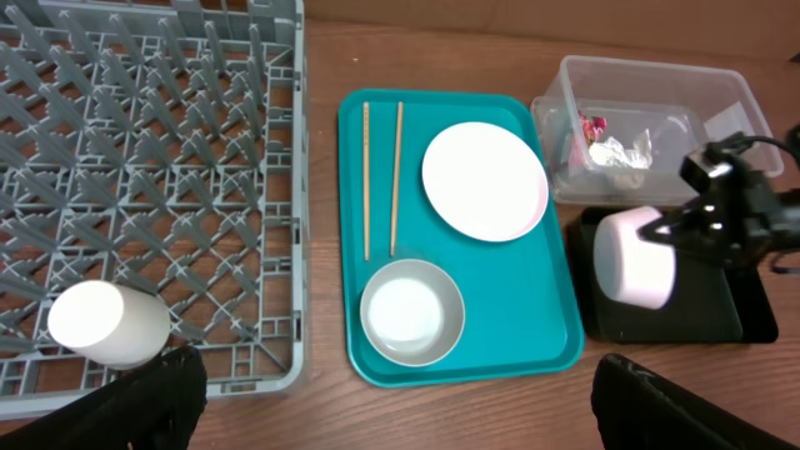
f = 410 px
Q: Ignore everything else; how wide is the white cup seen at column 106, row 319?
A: It measures about 65 mm.
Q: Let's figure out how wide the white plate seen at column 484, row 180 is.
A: Looks like 187 mm.
